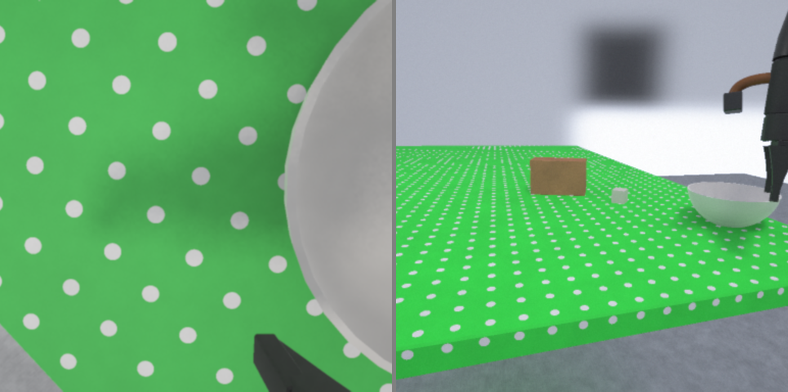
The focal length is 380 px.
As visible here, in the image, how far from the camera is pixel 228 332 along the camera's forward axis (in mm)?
200

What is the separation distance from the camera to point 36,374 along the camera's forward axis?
1071 mm

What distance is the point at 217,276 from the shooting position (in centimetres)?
19.5

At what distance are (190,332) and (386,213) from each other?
0.11 m

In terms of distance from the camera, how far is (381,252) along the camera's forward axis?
0.19 metres

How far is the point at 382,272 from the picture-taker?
18.9 centimetres

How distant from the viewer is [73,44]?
17.5 centimetres

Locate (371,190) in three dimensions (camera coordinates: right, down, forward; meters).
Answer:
(0.079, -0.002, 0.192)

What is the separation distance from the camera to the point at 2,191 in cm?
18.0

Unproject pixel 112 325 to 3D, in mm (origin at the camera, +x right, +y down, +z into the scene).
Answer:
(-43, 67, 194)

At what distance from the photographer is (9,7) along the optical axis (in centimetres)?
17.0

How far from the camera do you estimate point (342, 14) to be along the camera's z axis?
18.4 cm

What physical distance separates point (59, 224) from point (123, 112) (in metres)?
0.06

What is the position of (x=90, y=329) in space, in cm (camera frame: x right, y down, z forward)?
(-5.5, 6.9, 19.3)
